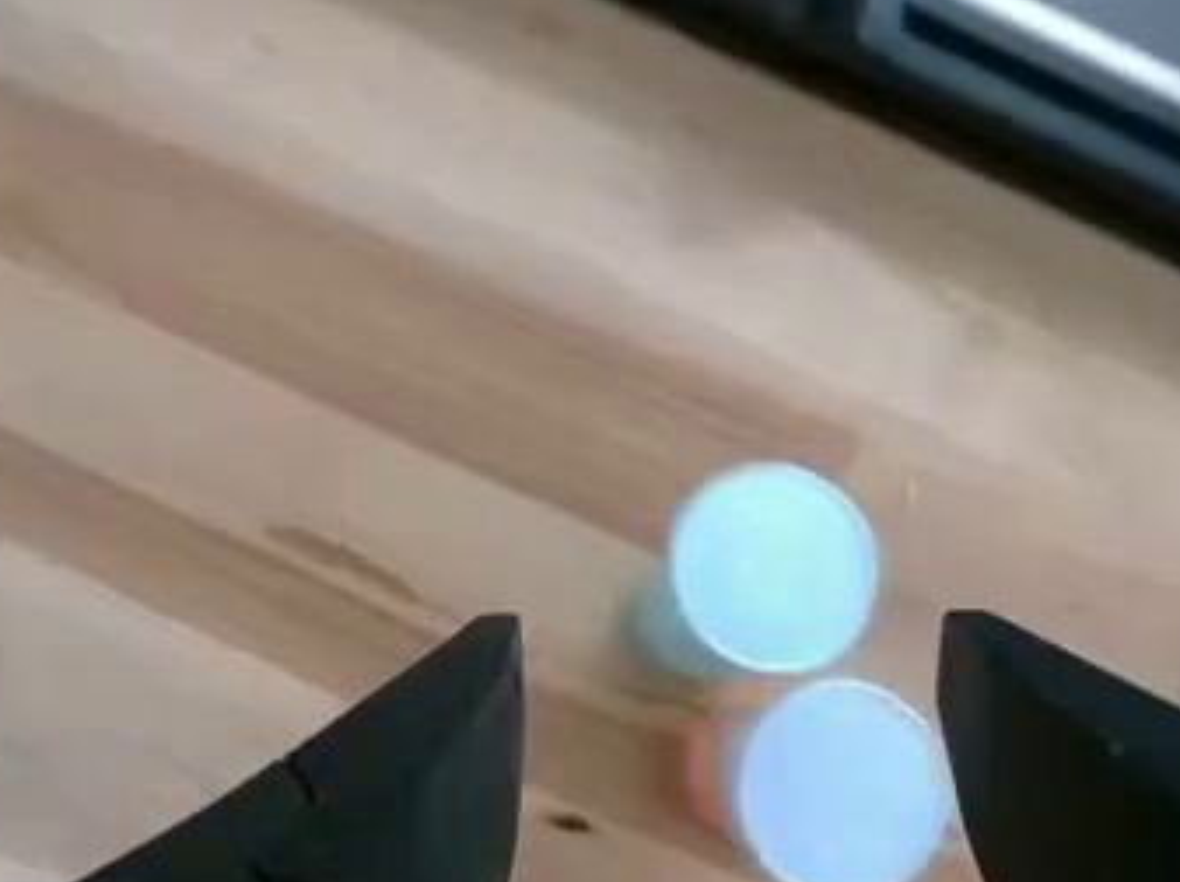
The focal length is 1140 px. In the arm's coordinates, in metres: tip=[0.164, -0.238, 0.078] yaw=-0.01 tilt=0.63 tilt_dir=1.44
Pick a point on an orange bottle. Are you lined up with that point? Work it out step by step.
Orange bottle: pixel (831, 785)
Spot straight below the gripper: (706, 674)
Offset right in the image ≈ 0.014 m
Offset up in the image ≈ -0.013 m
Image right, in the arm's axes = (cos(yaw), sin(yaw)) = (cos(-0.01), sin(-0.01)) = (1.000, -0.010)
Image up, in the arm's axes = (-sin(yaw), cos(yaw)) = (0.010, 1.000)
Move = offset right * image right + offset up * image up = 0.014 * (1.000, -0.010) + (-0.013) * (0.010, 1.000) = (0.014, -0.013) m
New position = tip + move = (0.164, -0.238) + (0.014, -0.013) = (0.178, -0.251) m
Length of the move = sqrt(0.014^2 + (-0.013)^2) = 0.019 m
Lined up (within 0.02 m)? 0.019 < 0.02, so yes
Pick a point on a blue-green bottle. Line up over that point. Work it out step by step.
Blue-green bottle: pixel (768, 572)
Spot straight below the gripper: (706, 674)
Offset right in the image ≈ 0.007 m
Offset up in the image ≈ 0.012 m
Image right, in the arm's axes = (cos(yaw), sin(yaw)) = (cos(-0.01), sin(-0.01)) = (1.000, -0.010)
Image up, in the arm's axes = (-sin(yaw), cos(yaw)) = (0.010, 1.000)
Move = offset right * image right + offset up * image up = 0.007 * (1.000, -0.010) + 0.012 * (0.010, 1.000) = (0.007, 0.012) m
New position = tip + move = (0.164, -0.238) + (0.007, 0.012) = (0.171, -0.226) m
Length of the move = sqrt(0.007^2 + 0.012^2) = 0.014 m
Lined up already (within 0.02 m)? 0.014 < 0.02, so yes
